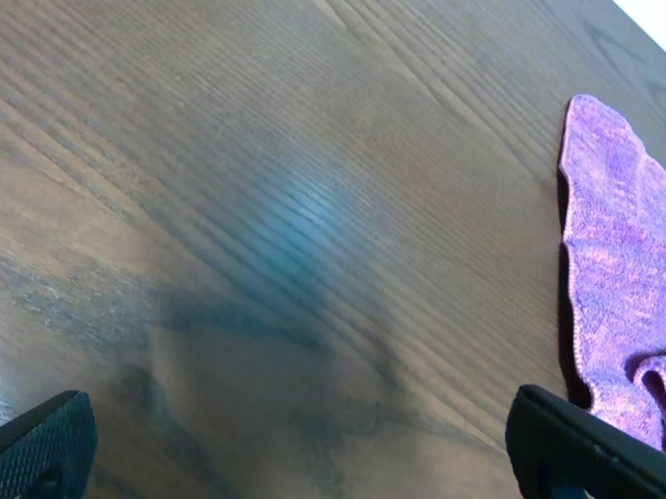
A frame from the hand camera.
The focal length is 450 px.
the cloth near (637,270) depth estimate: 343 mm
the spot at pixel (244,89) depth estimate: 218 mm
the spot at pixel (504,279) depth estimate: 268 mm
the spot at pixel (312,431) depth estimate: 179 mm
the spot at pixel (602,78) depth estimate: 433 mm
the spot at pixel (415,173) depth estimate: 260 mm
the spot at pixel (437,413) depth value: 212 mm
